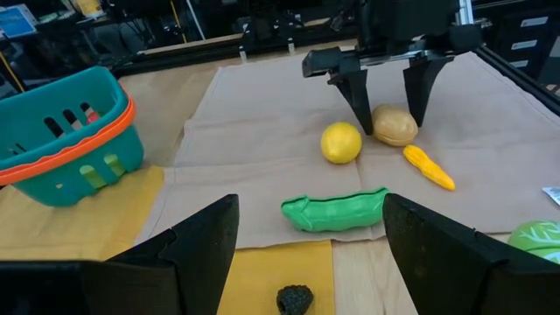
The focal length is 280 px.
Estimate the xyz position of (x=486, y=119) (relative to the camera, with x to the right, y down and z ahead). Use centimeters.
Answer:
(24.1, -4.8, 33.1)

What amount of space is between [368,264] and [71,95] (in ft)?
1.617

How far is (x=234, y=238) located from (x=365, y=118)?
0.828 feet

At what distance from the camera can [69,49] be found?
297.6cm

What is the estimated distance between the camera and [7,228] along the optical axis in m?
0.330

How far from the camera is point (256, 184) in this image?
0.313 meters

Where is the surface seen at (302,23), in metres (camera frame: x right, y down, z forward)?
(0.044, -0.306, 0.629)

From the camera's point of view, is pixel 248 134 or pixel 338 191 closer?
pixel 338 191

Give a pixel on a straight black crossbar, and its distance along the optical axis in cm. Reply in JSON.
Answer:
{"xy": [385, 56], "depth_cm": 30.5}

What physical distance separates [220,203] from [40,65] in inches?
163.29

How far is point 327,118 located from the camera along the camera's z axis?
15.28 inches

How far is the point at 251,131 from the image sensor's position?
39.6 cm

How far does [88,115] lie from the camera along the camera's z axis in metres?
0.432

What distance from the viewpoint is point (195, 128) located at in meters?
0.428

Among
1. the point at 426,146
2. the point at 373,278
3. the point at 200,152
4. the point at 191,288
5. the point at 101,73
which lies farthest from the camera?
the point at 101,73

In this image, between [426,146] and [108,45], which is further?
[108,45]

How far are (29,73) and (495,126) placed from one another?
4.142 meters

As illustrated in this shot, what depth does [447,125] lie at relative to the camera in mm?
335
